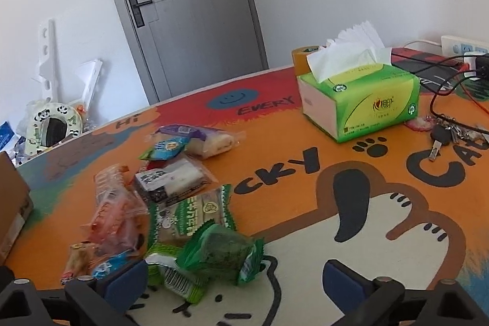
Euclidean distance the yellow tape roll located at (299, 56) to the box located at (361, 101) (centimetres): 28.1
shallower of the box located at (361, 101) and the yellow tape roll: box
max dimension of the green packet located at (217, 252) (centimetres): 5.3
